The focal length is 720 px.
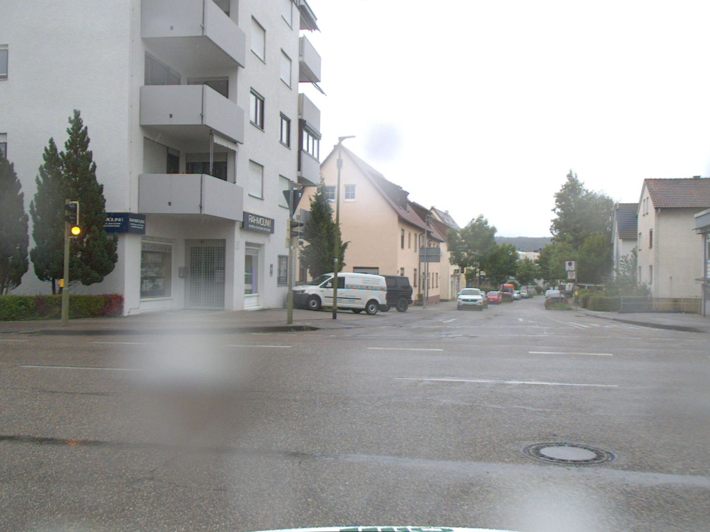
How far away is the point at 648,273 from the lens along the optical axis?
5902 cm

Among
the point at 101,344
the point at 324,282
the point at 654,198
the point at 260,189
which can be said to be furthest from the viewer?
the point at 654,198

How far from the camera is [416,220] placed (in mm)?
61228

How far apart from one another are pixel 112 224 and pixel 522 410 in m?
17.8

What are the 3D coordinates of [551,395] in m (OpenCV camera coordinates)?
(2.29, 1.44, 8.33)

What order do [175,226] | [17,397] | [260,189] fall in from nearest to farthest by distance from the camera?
[17,397] < [175,226] < [260,189]

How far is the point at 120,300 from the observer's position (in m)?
22.1

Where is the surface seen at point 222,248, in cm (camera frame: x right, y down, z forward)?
(-496, -61, 2682)

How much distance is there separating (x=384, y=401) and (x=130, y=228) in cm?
1616

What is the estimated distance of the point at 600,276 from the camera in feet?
255

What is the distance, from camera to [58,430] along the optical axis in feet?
23.0

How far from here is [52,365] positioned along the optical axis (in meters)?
11.6

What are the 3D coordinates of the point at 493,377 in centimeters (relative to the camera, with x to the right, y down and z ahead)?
(190, 146, 984)

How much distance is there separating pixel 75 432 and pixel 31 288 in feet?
59.3

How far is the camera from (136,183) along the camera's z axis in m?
23.0

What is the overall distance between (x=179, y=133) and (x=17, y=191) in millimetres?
6357

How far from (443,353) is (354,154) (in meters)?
44.7

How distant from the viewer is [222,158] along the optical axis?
26.7 metres

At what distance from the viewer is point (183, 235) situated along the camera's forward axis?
26787mm

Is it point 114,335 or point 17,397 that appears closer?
point 17,397

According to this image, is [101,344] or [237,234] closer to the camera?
[101,344]

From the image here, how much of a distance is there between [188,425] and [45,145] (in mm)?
18796
